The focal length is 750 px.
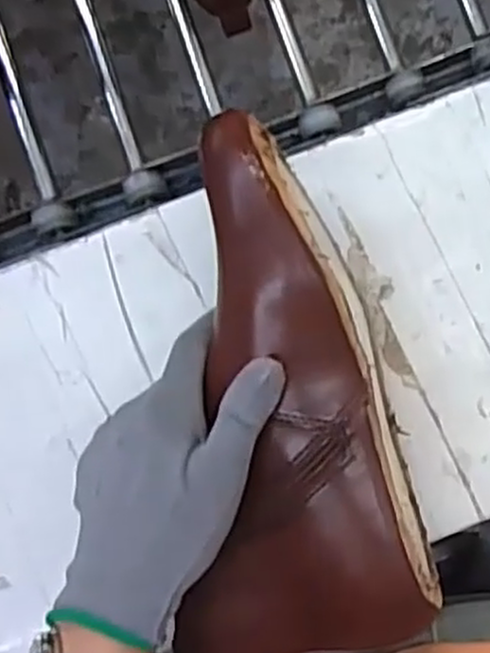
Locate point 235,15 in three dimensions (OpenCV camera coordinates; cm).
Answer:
(-0.3, -20.3, 50.9)

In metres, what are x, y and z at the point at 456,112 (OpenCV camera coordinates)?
(0.124, -0.124, 0.427)

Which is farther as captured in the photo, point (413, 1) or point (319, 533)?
point (413, 1)

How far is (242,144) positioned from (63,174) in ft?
1.144

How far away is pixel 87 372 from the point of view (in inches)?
17.56

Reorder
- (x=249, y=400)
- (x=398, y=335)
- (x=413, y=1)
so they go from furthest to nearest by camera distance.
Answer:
1. (x=413, y=1)
2. (x=398, y=335)
3. (x=249, y=400)

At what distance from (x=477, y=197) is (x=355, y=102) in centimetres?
11.4

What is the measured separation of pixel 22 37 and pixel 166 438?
49.0 centimetres

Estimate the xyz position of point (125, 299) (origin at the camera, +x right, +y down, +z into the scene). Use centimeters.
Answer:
(-6.4, -1.5, 44.8)

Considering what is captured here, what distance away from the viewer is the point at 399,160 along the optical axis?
1.408 ft

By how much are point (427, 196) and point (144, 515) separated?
0.760 feet

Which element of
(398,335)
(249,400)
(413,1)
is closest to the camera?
(249,400)

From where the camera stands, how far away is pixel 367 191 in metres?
0.430

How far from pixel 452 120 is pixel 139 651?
1.052 ft

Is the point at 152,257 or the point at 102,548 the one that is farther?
the point at 152,257

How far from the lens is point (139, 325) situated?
1.460 ft

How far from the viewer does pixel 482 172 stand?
42.0cm

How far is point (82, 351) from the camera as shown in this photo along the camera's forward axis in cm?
44.8

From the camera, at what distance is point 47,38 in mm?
702

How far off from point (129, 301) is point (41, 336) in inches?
2.06

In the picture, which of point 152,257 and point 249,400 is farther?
point 152,257

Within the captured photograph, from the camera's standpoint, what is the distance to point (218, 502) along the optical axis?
33.3 centimetres

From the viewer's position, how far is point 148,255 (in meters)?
0.447
